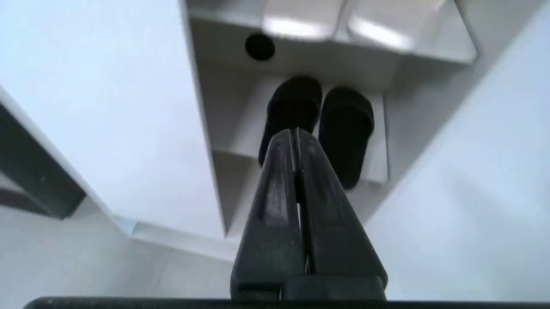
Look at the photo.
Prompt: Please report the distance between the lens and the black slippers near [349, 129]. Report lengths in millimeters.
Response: about 474 mm

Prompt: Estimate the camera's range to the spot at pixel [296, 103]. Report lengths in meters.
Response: about 0.501 m

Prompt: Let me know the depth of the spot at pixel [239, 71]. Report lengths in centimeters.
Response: about 59.9 cm

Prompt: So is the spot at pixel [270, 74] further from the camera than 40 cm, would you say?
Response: yep

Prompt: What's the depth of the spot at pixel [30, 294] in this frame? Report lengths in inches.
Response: about 26.5 in

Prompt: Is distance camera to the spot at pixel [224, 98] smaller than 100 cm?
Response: yep

